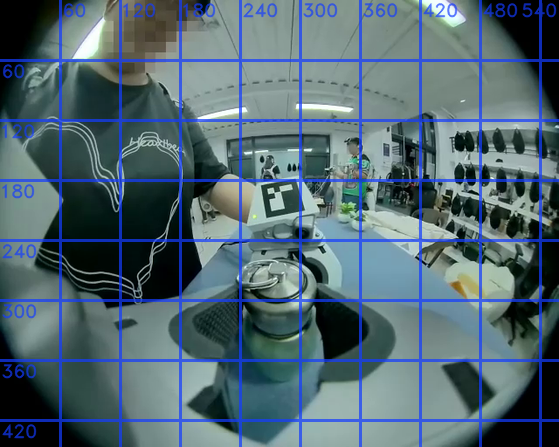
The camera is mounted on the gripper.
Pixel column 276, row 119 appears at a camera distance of three hundred thirty-five centimetres.
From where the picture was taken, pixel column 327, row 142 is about three hundred eighty-eight centimetres away.
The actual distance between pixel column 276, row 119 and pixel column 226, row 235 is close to three hundred fifty-seven centimetres.
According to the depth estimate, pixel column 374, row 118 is two hundred sixty-one centimetres from the camera.
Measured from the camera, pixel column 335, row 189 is two hundred ninety-three centimetres away.
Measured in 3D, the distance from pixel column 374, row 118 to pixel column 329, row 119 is one hundred twenty-nine centimetres.
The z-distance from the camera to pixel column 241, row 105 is two hundred forty centimetres.
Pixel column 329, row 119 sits three hundred twenty centimetres from the camera.
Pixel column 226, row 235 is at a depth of two hundred sixty centimetres.
